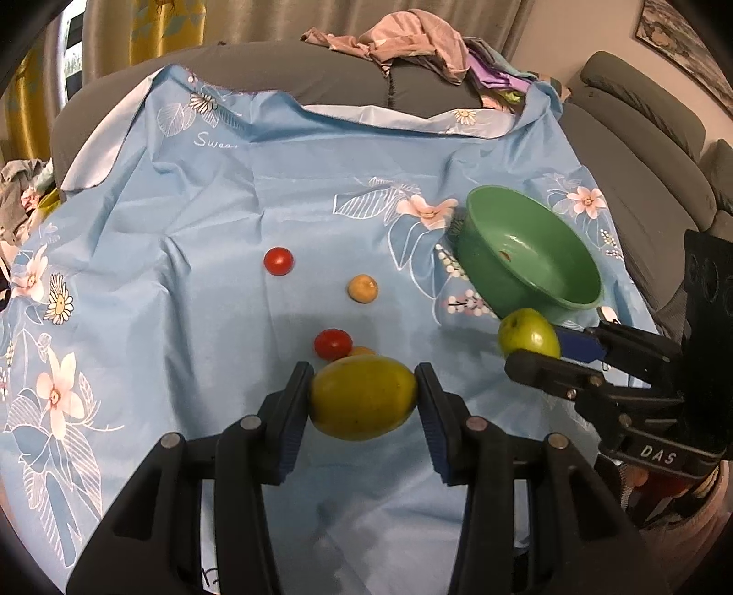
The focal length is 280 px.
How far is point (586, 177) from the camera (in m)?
0.54
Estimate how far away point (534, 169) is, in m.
0.60
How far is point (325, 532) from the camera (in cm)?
13.5
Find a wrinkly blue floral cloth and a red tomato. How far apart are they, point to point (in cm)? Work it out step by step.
Wrinkly blue floral cloth: at (146, 321), depth ≈ 18.0 cm
Red tomato: at (332, 343), depth ≈ 21.2 cm
Difference across the image ≈ 15.8 cm
Depth difference = 21.2 − 18.0 = 3.2 cm
Straight-line distance = √(difference across the image² + depth difference²) = √(15.8² + 3.2²) = 16.1 cm
